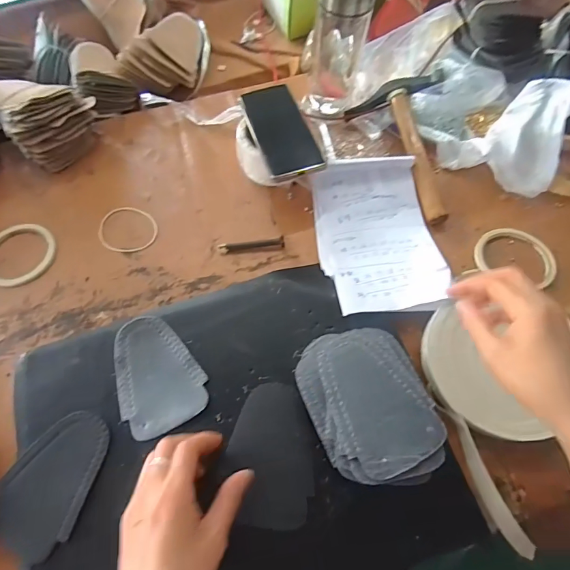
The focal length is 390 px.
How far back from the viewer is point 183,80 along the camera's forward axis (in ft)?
2.182

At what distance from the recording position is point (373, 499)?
439mm

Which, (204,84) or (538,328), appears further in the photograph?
(204,84)

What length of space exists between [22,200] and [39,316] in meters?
0.193

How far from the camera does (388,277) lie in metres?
0.469

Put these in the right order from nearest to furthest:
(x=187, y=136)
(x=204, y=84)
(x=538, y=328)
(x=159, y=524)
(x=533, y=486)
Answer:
1. (x=159, y=524)
2. (x=538, y=328)
3. (x=533, y=486)
4. (x=187, y=136)
5. (x=204, y=84)

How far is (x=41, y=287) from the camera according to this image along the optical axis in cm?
49.2

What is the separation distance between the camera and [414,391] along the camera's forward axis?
14.32 inches

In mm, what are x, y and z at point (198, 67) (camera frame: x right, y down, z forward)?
(-154, -387, 692)

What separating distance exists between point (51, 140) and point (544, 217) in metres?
0.676

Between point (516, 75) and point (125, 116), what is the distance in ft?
2.010

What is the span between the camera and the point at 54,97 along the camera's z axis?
53.3 centimetres

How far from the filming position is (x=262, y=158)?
509 millimetres

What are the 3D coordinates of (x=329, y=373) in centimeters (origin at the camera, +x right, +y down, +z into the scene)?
(4.2, 8.5, 37.3)

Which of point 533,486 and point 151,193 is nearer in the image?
point 533,486

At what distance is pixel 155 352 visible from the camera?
0.425 meters

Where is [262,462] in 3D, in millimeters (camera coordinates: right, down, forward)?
(-22, 172, 376)

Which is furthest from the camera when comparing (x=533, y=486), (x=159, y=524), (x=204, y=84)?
(x=204, y=84)

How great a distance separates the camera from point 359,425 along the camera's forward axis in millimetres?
351

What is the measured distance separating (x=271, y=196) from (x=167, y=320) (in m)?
0.228

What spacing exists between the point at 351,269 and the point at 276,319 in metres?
0.112

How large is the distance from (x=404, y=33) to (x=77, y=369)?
68.2cm

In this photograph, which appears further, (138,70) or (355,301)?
(138,70)
